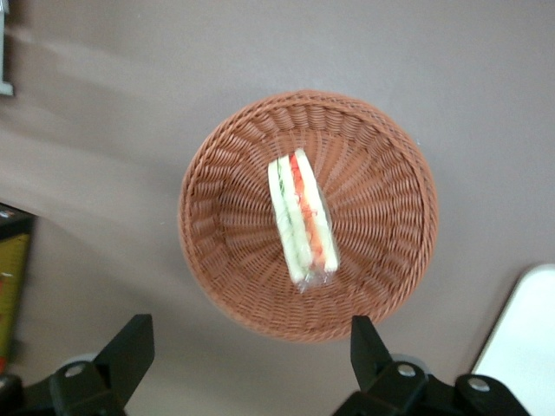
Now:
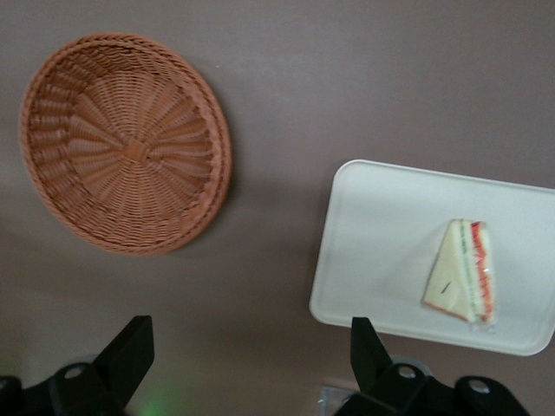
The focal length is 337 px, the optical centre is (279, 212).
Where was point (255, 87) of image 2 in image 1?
[455, 172]
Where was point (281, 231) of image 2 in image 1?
[439, 330]
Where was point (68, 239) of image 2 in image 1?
[185, 298]
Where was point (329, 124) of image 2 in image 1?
[527, 226]
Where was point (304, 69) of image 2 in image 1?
[515, 164]
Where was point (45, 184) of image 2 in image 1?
[194, 242]
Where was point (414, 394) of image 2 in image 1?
on the gripper
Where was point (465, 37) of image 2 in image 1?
out of view
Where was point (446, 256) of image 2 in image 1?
out of view
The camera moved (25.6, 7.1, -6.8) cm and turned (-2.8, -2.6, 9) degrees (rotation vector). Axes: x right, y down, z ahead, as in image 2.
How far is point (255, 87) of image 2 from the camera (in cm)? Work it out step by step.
Same point in image 1: (455, 172)
Lens distortion: small
Without the rotation = (455, 172) rotated by (2.8, 2.6, -9) degrees = (467, 125)
Disparity in x = 467 - 255 = 212 px
Pixels from centre = 467 - 279 = 188 px
Depth = (focal length × move right - pixels from centre × move ahead) / disparity = (337 × 25.6 - 188 × (-6.8)) / 212 = (8627.2 - (-1278.4)) / 212 = 9905.6 / 212 = 46.7 cm
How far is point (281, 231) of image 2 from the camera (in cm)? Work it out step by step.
Same point in image 1: (439, 330)
Lens distortion: small
Without the rotation = (439, 330) rotated by (2.8, 2.6, -9) degrees = (471, 287)
Disparity in x = 471 - 281 = 190 px
Pixels from centre = 471 - 279 = 192 px
Depth = (focal length × move right - pixels from centre × move ahead) / disparity = (337 × 25.6 - 192 × (-6.8)) / 190 = (8627.2 - (-1305.6)) / 190 = 9932.8 / 190 = 52.3 cm
